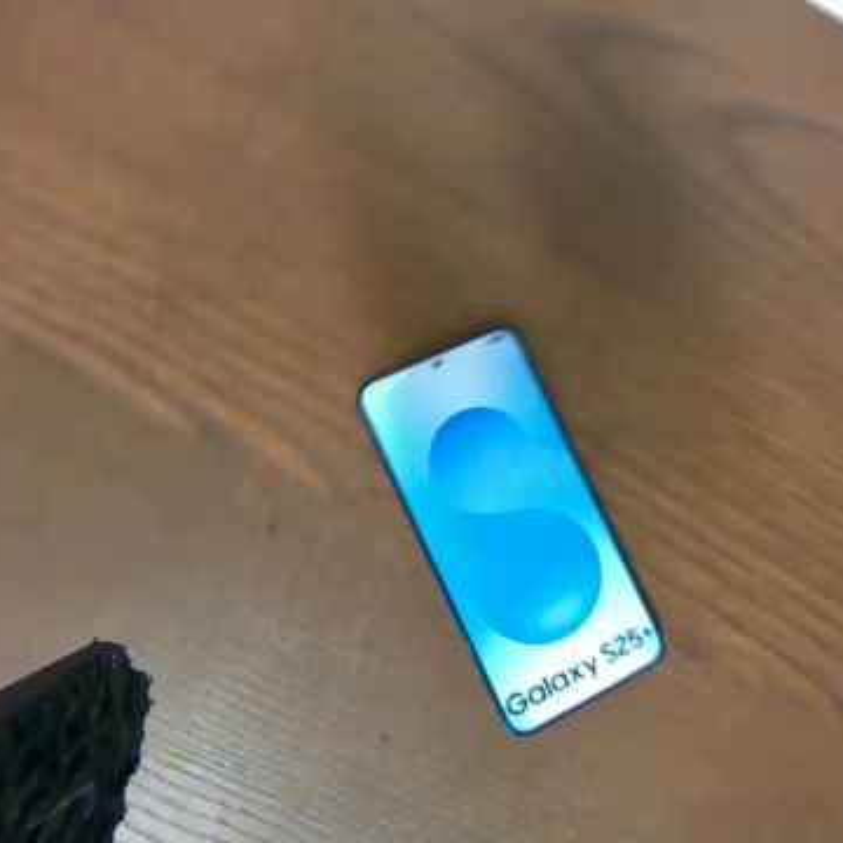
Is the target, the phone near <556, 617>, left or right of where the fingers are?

Right.

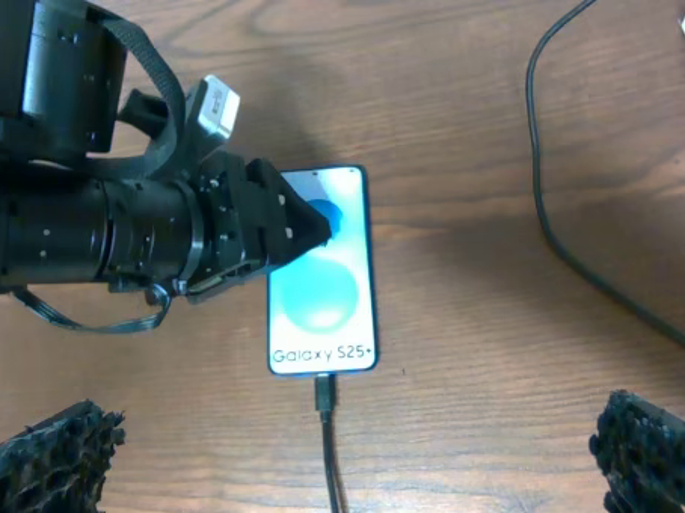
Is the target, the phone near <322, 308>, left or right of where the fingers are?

Left.

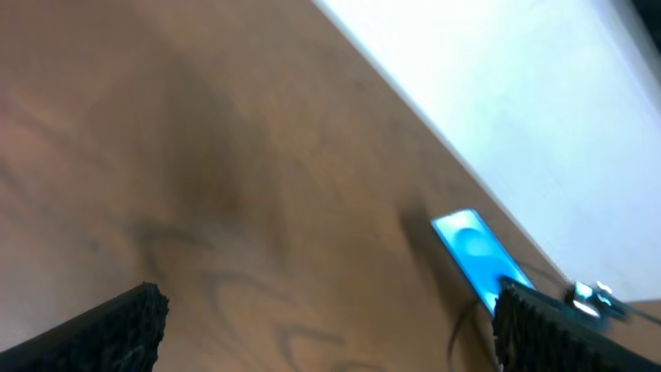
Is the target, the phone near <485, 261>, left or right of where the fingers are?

Right.

